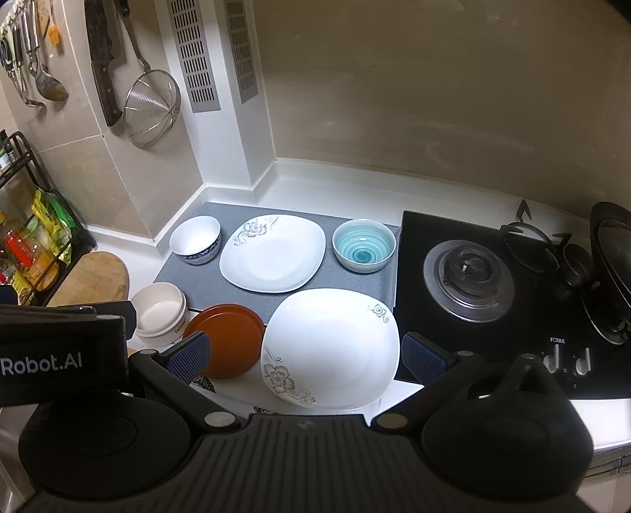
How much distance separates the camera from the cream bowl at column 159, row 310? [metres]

approximately 0.528 metres

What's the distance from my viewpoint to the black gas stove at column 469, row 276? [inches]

approximately 19.3 inches

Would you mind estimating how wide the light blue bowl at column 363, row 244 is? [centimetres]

approximately 12.3 centimetres

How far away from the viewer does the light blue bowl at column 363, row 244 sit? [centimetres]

approximately 58.9 centimetres

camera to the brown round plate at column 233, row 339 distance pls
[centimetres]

approximately 47.6 centimetres

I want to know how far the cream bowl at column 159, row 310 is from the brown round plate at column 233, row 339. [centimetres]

approximately 18.0 centimetres

